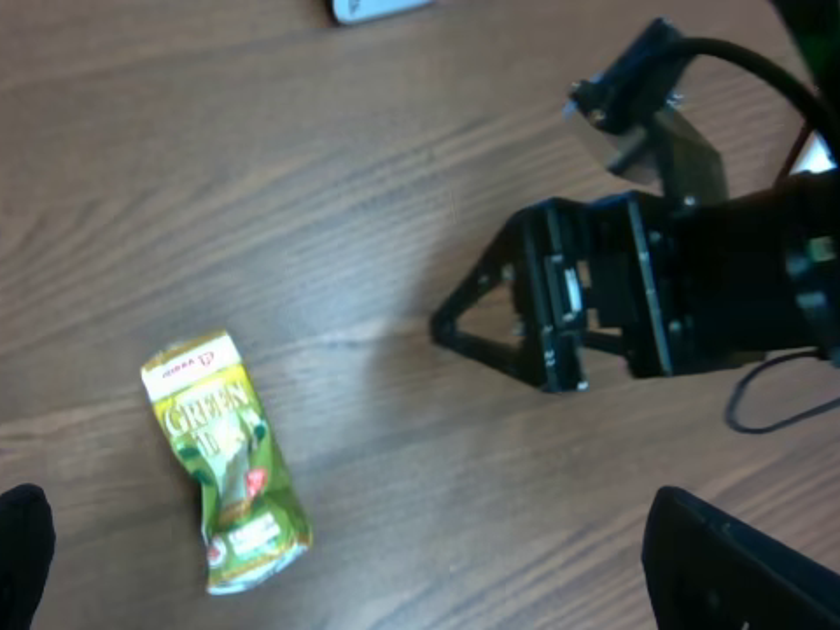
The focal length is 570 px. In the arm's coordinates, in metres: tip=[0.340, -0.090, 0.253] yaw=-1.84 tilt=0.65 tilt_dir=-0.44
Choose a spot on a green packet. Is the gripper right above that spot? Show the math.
Green packet: at (210, 417)
Where the gripper would land: (283, 448)
Gap right in the image ≈ -0.040 m
Gap up in the image ≈ 0.017 m
Image right, in the arm's axes = (cos(yaw), sin(yaw)) = (cos(-1.84), sin(-1.84)) = (-0.266, -0.964)
Image up, in the arm's axes = (-sin(yaw), cos(yaw)) = (0.964, -0.266)
Move = gap right × image right + gap up × image up = -0.040 × (-0.266, -0.964) + 0.017 × (0.964, -0.266) = (0.027, 0.034) m
Target = tip + move = (0.340, -0.090) + (0.027, 0.034) = (0.367, -0.056) m
Distance to move = √(0.027² + 0.034²) = 0.043 m
Lined up (within 0.02 m)? 0.043 ≥ 0.02, so no
